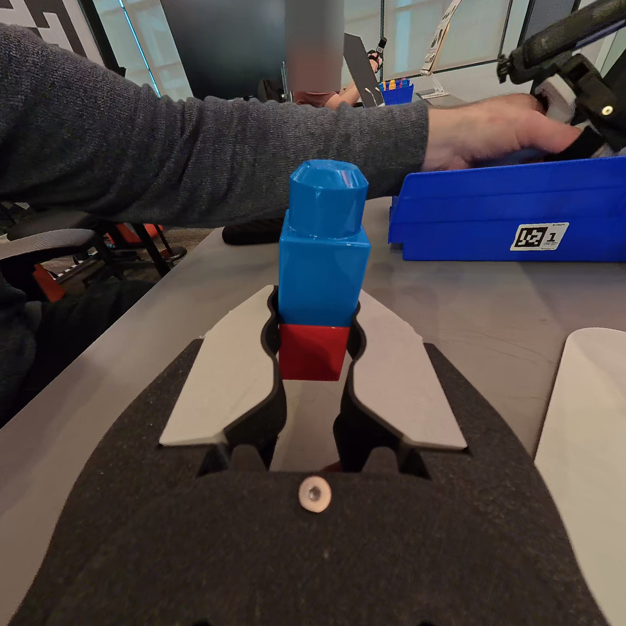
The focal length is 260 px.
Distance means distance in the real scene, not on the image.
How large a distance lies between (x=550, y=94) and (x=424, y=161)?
12.7cm

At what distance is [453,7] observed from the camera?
158.0 cm

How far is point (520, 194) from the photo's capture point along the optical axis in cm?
24.1

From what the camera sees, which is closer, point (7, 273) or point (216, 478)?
point (216, 478)

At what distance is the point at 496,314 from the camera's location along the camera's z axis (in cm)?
23.9

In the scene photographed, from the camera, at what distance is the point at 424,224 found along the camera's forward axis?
0.935 feet

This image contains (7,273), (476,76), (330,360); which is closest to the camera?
(330,360)

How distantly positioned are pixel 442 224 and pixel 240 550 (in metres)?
0.310

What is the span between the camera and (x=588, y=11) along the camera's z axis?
226 mm

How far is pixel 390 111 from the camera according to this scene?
0.268 m

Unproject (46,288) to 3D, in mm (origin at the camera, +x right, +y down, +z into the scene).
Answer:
(-1808, -165, 1779)

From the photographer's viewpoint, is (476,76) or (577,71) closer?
(577,71)

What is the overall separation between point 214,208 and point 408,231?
0.727ft

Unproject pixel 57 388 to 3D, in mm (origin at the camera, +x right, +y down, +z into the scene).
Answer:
(-242, 72, 249)

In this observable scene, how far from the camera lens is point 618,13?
21.9 cm

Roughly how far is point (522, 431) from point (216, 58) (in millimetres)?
4276

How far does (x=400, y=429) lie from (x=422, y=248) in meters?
0.285

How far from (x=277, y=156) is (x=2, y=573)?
36.0 centimetres

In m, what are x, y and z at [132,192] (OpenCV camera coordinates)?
(-0.183, -0.122, 0.267)

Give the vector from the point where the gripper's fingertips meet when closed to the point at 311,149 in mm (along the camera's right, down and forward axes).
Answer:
(-3, -158, 129)

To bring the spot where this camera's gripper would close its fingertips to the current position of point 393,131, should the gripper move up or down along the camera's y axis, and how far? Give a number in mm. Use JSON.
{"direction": "up", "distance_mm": 173}

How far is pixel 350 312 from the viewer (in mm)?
108

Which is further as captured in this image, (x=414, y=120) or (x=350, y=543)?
(x=414, y=120)

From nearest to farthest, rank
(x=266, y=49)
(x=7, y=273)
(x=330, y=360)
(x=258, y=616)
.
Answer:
1. (x=258, y=616)
2. (x=330, y=360)
3. (x=7, y=273)
4. (x=266, y=49)

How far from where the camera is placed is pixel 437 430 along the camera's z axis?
0.064m

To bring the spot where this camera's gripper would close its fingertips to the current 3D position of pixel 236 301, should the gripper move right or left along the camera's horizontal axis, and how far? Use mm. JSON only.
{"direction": "left", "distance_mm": 92}

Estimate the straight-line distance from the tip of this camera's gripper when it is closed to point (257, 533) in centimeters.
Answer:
11.0
